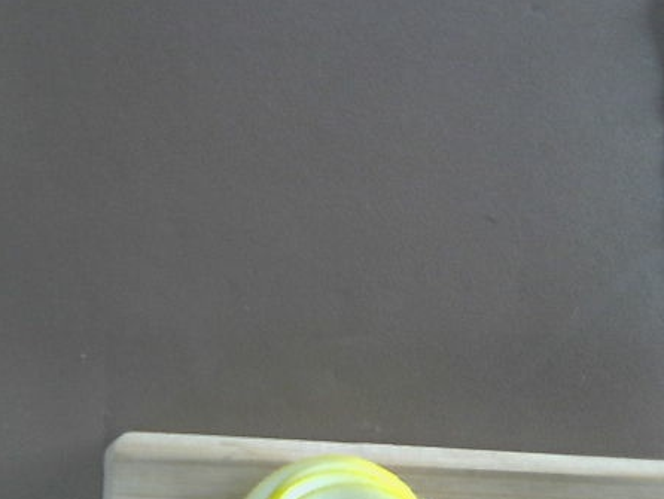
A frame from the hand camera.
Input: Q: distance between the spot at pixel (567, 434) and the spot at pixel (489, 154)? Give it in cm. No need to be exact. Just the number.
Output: 8
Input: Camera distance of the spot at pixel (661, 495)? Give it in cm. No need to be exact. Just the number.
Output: 18
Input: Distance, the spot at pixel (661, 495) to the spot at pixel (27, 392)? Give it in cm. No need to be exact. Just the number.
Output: 17
